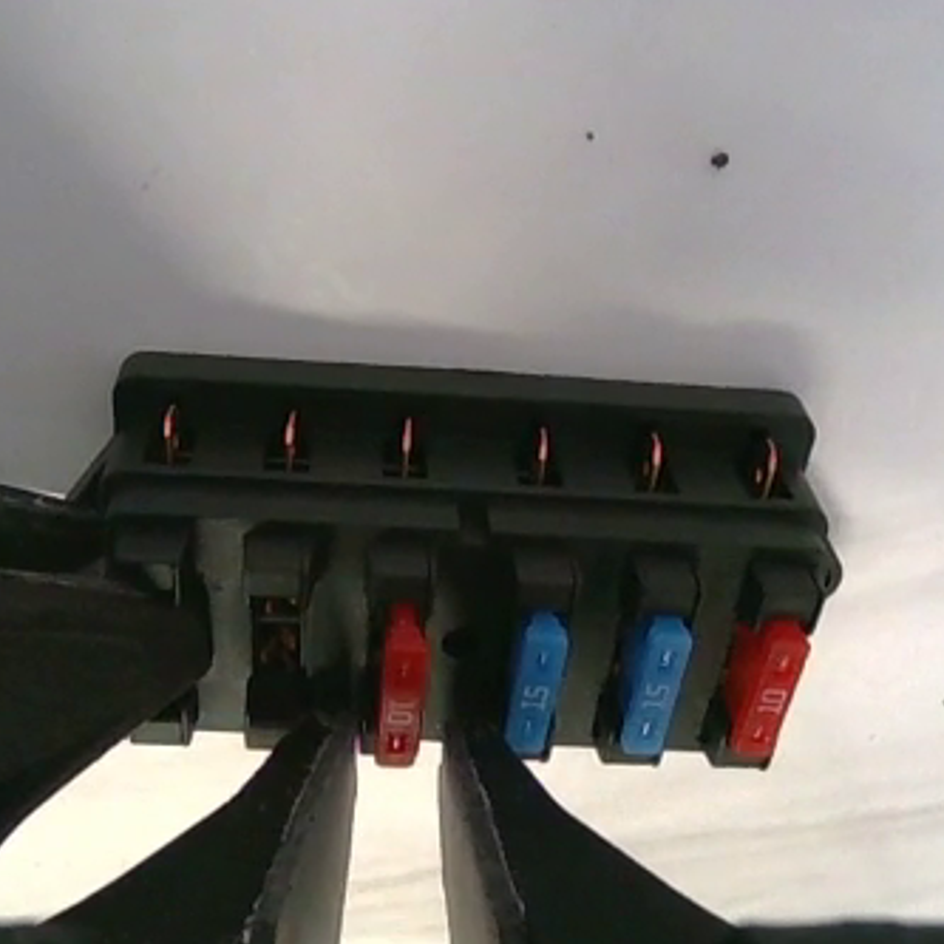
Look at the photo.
the fuse box @ (466, 557) depth along approach from the gripper tips (cm):
1.2
sideways alignment to the seated red fuse @ (401, 678) (cm; use signs: + is left):
-0.4
the fuse box @ (466, 557) horizontal offset from tool tip (cm; use signs: + is left):
-1.2
depth at the seated red fuse @ (401, 678) (cm):
13.6
